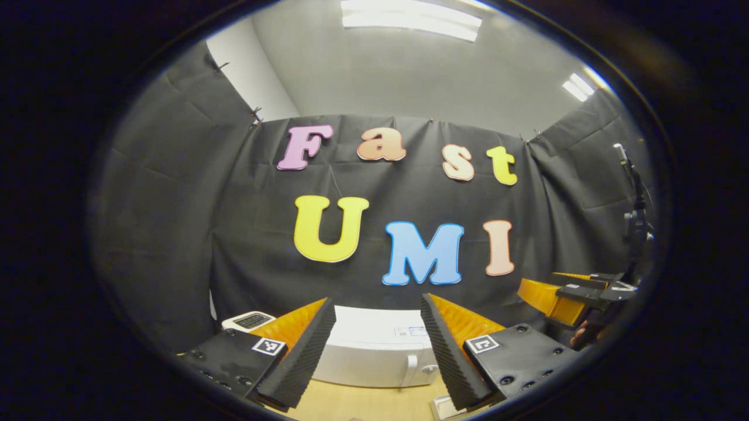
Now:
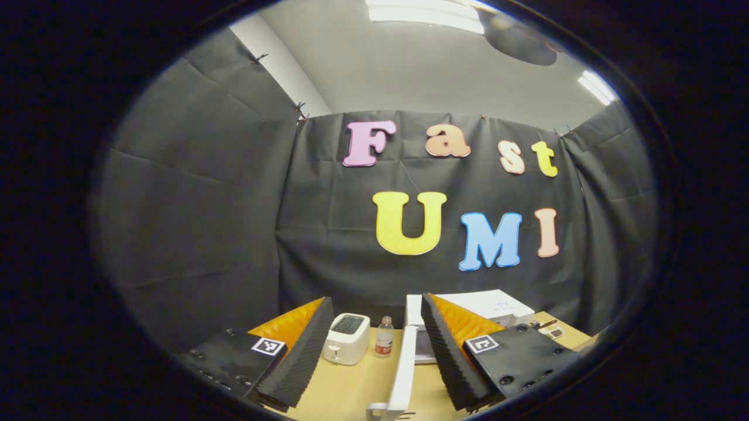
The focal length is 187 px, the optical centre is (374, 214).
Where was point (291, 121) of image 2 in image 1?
[244, 125]
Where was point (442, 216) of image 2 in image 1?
[363, 223]
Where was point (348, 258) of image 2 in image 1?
[266, 260]
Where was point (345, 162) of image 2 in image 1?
[279, 166]
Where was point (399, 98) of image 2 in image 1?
[367, 106]
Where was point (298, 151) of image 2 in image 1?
[243, 154]
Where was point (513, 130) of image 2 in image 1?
[467, 134]
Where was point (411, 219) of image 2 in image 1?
[329, 225]
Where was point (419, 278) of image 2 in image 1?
[339, 288]
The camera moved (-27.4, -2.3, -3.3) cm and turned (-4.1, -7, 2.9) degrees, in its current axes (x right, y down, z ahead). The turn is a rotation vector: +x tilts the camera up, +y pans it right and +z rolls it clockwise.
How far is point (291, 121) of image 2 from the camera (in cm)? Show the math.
Same point in image 1: (244, 125)
Lens distortion: too large to triangulate
Estimated depth ≈ 96.7 cm
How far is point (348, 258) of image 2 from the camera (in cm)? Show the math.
Same point in image 1: (266, 260)
Lens distortion: too large to triangulate
Estimated depth ≈ 85.1 cm
